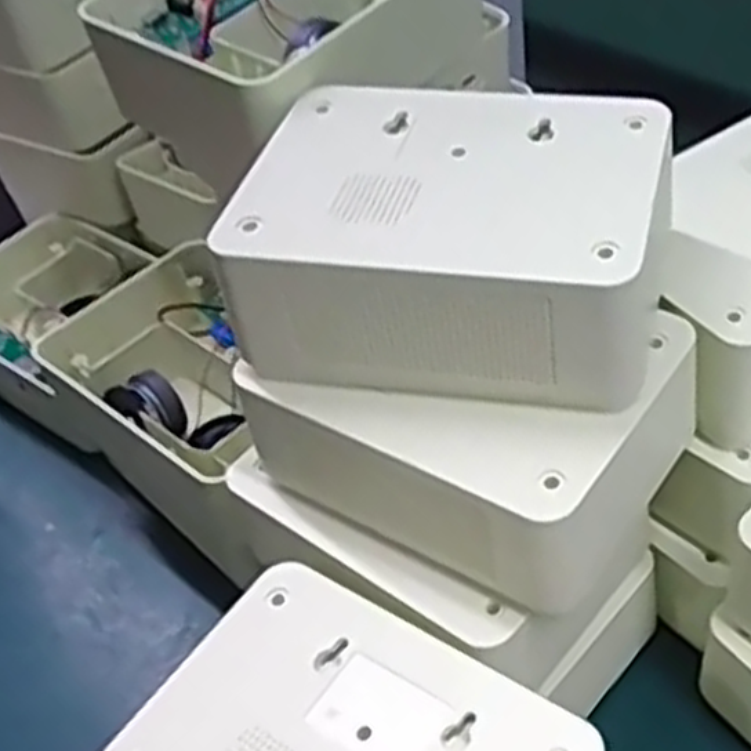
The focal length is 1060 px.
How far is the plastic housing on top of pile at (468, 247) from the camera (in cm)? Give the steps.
Endpoints: (207, 239), (666, 236)
Real size: about 15.8 cm
Size in pixels = sqrt((666 - 207)^2 + (239 - 236)^2) = 459 px
Distance from the camera = focal length * real size / size in pixels = 1060 * 15.8 / 459 = 36.5 cm
